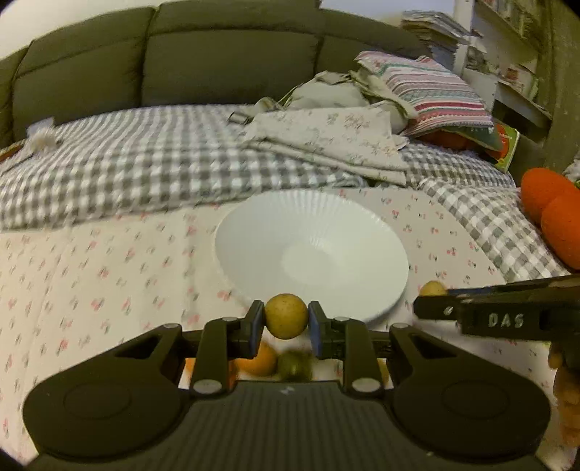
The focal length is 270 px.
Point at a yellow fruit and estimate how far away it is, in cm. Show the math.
Location: (286, 311)
Edge pixels: (286, 294), (286, 339)
Apparent size = 339 - 294 = 45 px
Real size ≈ 2.5 cm
Distance = focal length · real size / apparent size = 270 · 2.5 / 45 = 15.0 cm
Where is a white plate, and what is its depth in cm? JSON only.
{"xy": [309, 244], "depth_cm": 34.0}
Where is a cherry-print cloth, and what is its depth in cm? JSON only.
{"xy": [81, 290], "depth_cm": 24.9}
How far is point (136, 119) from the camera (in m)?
0.58
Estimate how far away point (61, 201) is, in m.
0.32
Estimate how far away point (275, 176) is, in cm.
41.4
